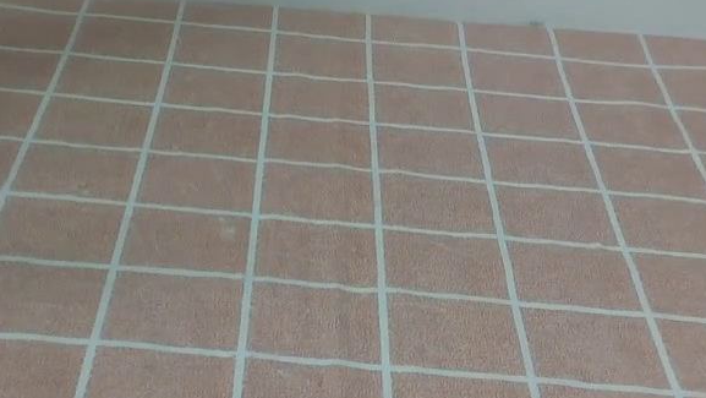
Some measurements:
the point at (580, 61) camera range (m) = 0.625
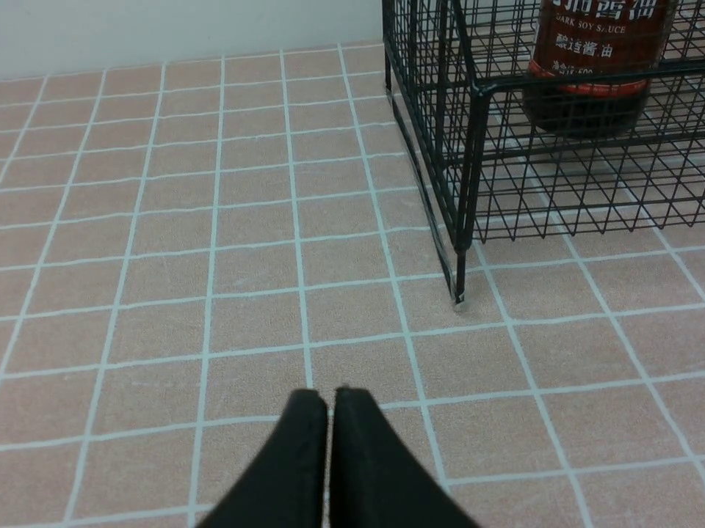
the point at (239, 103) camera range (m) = 0.539
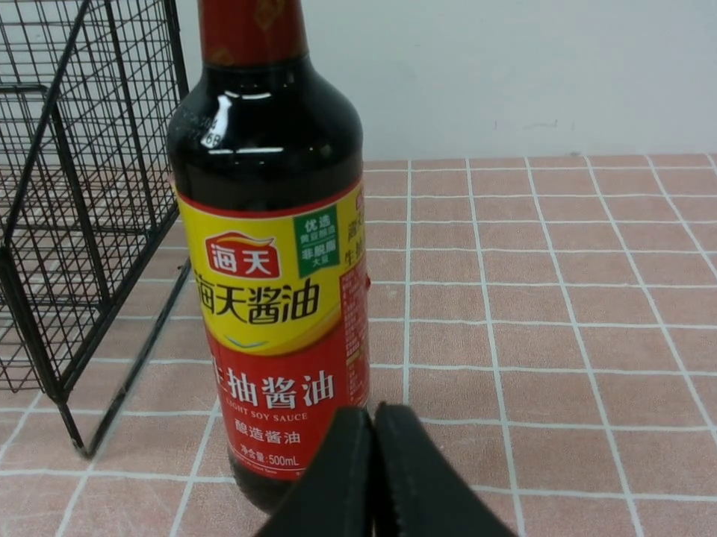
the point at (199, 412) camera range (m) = 0.388
